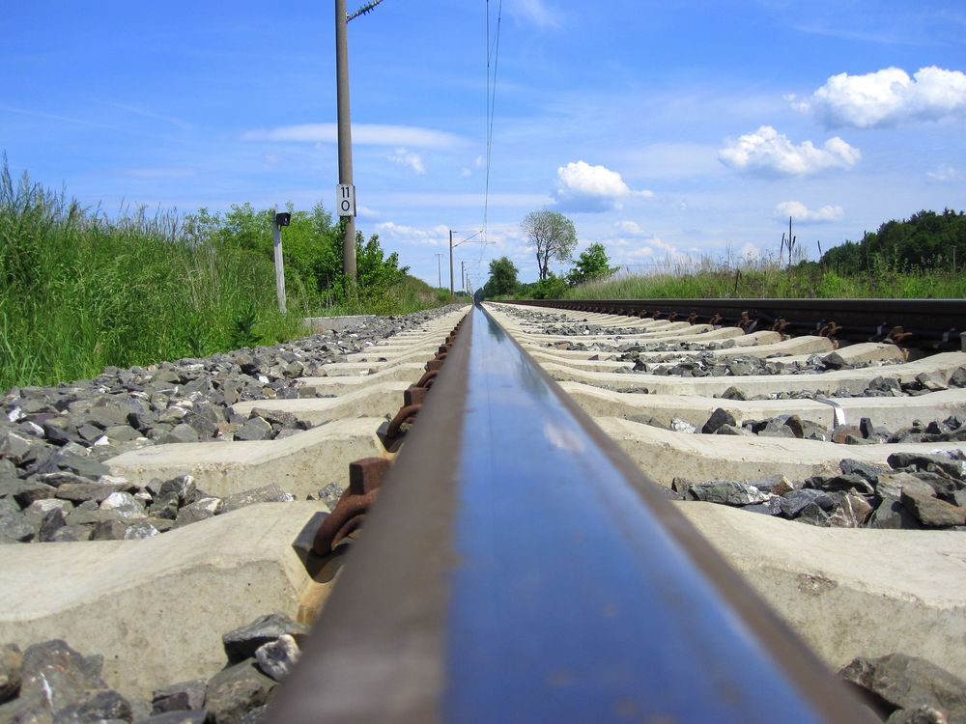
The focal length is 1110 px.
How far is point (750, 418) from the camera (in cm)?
128.9
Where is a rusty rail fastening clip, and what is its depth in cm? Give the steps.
Pixel: (352, 504)
Edges: (319, 554), (381, 458)
Size in pixels = sqrt((381 - 319)^2 + (554 - 458)^2) = 114 px
True size ≈ 9.5 cm
Depth = focal length * true size / size in pixels = 1110 * 9.5 / 114 = 92.5 cm
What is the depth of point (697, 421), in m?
1.294
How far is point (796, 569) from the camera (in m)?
0.887
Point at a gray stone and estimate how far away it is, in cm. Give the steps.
Pixel: (260, 635)
Edges: (225, 648), (301, 624)
Size in pixels = sqrt((301 - 225)^2 + (648 - 624)^2) = 80 px
True size ≈ 6.3 cm
Depth = focal length * true size / size in pixels = 1110 * 6.3 / 80 = 87.4 cm
